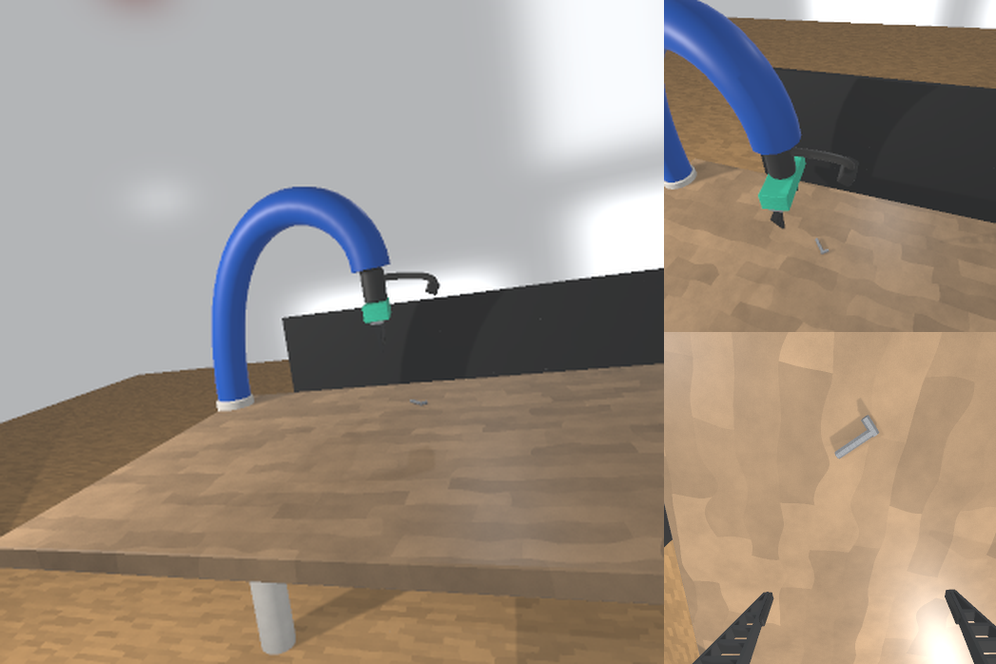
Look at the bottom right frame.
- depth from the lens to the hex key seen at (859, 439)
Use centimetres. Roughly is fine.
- The hex key seen at (859, 439) sits about 21 cm away.
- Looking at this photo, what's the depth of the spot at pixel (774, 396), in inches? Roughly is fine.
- Maybe 8 in.
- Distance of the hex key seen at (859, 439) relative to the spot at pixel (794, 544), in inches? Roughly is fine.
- Just about 5 in.
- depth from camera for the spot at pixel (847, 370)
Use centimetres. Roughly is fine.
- Maybe 19 cm.
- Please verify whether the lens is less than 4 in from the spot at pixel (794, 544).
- No
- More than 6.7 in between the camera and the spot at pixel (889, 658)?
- Yes
